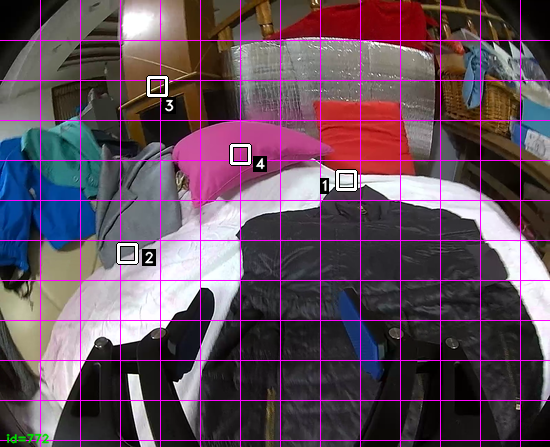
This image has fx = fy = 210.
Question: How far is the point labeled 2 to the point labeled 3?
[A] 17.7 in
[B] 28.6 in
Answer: B

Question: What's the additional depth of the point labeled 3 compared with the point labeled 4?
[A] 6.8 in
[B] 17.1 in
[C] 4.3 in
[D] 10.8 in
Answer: A

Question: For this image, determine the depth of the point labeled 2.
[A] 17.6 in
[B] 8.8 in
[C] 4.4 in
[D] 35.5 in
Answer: A

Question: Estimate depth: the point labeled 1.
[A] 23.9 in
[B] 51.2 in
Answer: A

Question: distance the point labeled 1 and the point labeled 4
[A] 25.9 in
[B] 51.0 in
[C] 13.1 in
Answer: C

